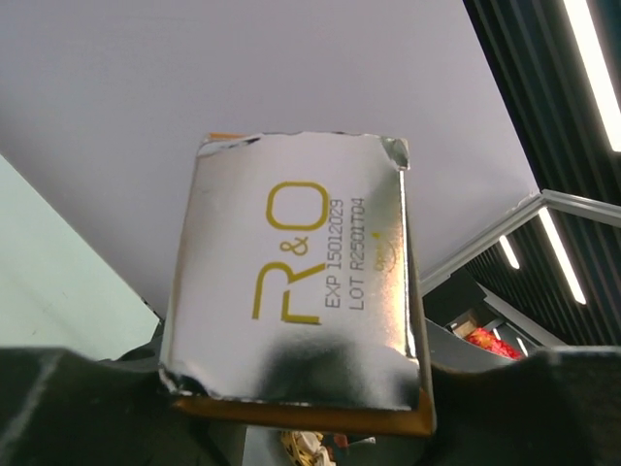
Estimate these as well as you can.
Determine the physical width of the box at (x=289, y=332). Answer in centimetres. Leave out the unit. 4.1
